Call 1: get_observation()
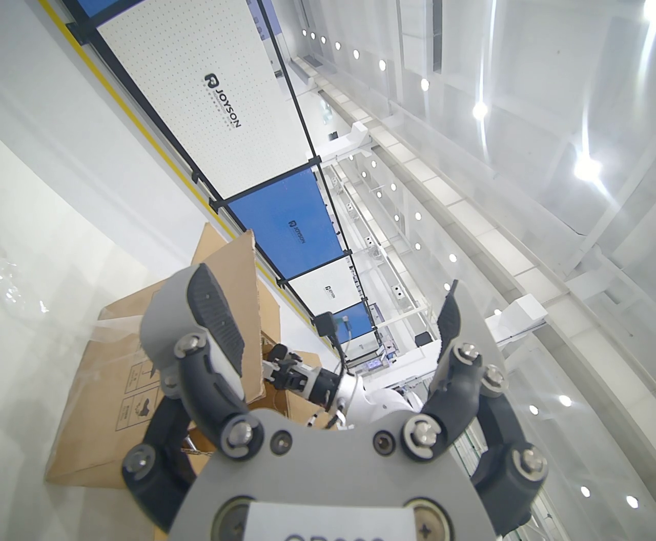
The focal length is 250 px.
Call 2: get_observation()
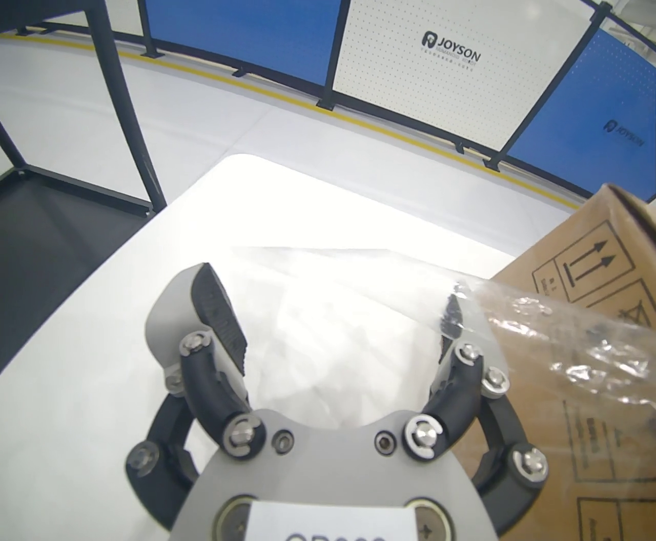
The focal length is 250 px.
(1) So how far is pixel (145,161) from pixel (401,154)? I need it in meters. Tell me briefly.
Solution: Looks like 1.68 metres.
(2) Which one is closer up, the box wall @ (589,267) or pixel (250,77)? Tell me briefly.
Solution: The box wall @ (589,267) is the nearer one.
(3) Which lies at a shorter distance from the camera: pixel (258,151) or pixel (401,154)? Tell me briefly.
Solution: pixel (258,151)
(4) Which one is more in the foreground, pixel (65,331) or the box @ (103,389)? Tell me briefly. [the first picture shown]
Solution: The box @ (103,389), by the look of it.
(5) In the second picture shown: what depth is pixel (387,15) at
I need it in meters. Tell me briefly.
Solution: Its depth is about 1.45 metres.
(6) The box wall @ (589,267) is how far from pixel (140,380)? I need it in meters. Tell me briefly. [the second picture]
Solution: Just about 0.28 metres.
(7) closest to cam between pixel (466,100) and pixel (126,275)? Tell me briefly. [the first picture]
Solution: It's pixel (126,275).
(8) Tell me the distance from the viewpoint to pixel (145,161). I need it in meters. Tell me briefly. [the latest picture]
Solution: I'd say 0.39 metres.
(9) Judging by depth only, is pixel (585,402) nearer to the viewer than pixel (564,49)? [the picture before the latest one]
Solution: No
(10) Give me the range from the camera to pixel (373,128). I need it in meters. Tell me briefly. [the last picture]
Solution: That's 1.88 metres.
